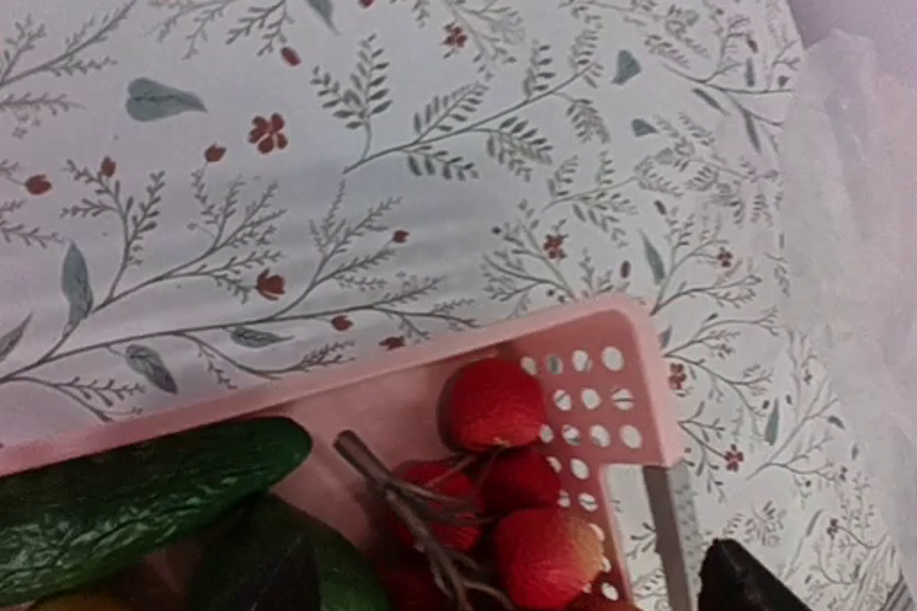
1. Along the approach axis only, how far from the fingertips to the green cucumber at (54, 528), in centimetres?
1.8 centimetres
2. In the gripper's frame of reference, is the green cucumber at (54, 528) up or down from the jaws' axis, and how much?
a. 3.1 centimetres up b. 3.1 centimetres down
b.
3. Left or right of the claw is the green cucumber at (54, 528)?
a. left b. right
a.
